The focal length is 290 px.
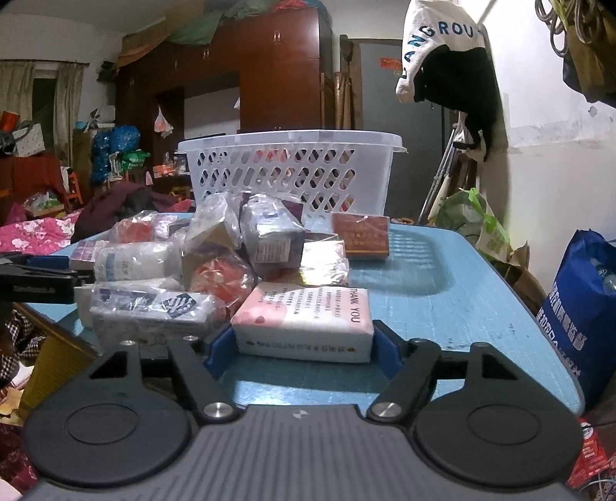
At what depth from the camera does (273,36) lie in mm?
2024

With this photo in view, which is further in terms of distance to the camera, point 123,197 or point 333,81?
point 333,81

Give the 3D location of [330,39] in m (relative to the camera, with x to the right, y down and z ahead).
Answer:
(0.227, -2.206, 2.262)

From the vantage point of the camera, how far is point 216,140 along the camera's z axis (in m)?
0.30

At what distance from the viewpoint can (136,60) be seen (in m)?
2.38

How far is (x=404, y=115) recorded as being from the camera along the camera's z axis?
7.533 ft

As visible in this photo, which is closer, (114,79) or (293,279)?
(293,279)

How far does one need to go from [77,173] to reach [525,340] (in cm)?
403.3

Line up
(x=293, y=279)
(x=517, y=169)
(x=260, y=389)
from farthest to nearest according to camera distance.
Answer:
(x=517, y=169) → (x=293, y=279) → (x=260, y=389)

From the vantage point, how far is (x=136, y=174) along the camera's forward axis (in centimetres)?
264.5

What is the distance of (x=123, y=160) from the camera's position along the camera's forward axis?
8.320 feet

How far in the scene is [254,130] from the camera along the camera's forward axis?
2404 mm

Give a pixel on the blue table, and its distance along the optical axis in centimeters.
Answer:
(462, 300), 20.6 centimeters

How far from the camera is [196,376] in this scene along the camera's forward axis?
0.07 meters

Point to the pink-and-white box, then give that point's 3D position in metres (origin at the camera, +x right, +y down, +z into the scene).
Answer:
(308, 320), at (0.000, 0.027, 0.126)

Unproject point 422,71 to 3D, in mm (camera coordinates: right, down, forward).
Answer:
(479, -784, 946)

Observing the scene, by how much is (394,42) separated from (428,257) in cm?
292.1

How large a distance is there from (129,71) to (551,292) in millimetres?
4133

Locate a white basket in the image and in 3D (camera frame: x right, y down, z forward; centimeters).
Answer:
(292,169), at (-1.7, -9.6, 29.8)

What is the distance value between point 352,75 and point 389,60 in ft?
1.34
